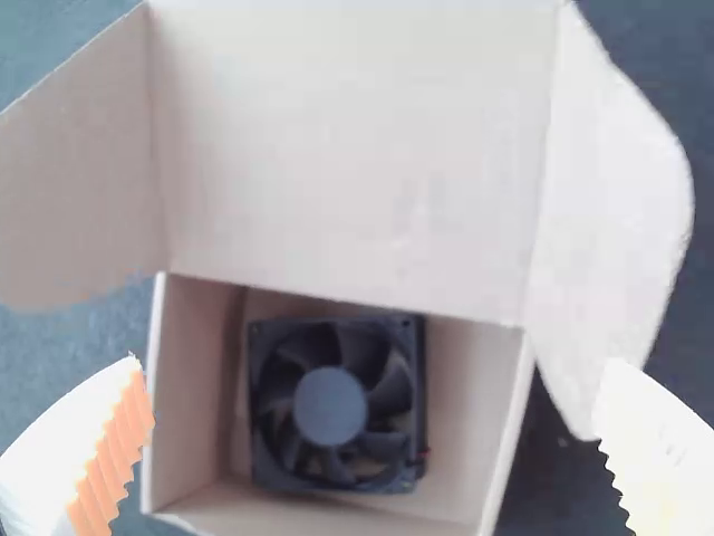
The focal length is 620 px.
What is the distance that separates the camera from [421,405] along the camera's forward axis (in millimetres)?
320

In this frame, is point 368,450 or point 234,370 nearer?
point 368,450

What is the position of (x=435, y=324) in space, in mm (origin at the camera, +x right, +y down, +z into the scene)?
(38, 23, 331)

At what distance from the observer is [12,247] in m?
0.193

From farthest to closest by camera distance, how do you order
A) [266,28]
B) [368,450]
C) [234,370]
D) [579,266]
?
[234,370] > [368,450] > [266,28] > [579,266]

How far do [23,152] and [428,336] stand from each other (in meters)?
0.229

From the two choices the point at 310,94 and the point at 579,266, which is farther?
the point at 310,94

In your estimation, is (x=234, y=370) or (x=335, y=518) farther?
(x=234, y=370)

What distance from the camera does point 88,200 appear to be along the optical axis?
223mm

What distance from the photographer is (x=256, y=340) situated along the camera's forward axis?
33.8 cm

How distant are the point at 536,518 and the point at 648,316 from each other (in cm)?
21.7

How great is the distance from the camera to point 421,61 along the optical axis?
20.1cm

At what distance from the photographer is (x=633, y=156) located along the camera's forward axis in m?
0.144

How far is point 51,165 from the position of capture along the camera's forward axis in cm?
20.4

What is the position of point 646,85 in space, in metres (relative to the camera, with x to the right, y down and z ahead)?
(0.160, -0.111, 0.298)

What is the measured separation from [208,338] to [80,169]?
0.134 m

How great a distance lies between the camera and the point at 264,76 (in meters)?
0.221

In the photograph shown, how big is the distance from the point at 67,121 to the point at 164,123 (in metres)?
0.048

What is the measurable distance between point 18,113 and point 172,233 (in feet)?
0.322

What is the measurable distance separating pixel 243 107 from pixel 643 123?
15.3cm

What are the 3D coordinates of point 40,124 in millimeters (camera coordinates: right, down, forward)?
(-123, -60, 195)

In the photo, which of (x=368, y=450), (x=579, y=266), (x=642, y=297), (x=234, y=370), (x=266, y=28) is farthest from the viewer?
(x=234, y=370)

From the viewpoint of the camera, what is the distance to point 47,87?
19.4 cm
